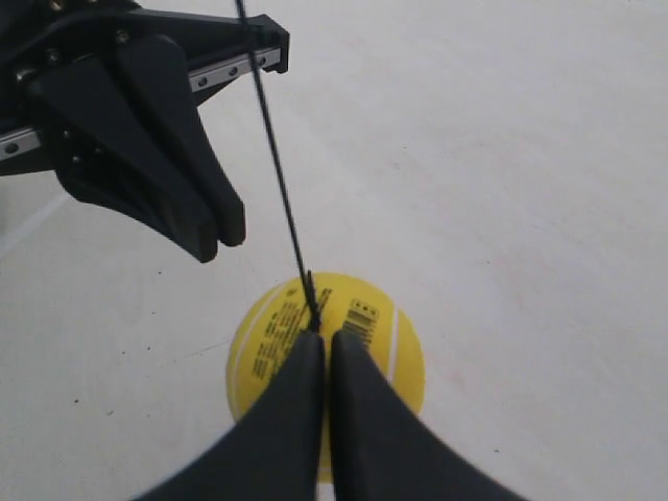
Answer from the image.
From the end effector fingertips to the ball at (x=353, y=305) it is 1.5 centimeters.
